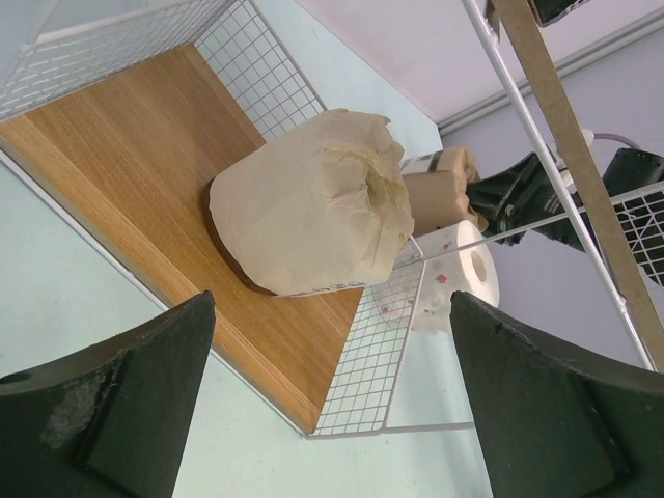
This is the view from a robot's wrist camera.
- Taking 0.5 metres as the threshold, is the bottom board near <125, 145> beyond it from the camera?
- No.
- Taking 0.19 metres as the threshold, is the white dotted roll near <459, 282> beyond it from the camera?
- Yes.
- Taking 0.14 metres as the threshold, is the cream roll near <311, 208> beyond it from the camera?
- Yes.
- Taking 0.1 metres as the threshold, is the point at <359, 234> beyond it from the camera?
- Yes.
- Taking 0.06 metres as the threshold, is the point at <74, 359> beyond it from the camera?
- Yes.
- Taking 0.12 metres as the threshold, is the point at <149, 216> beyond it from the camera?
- Yes.
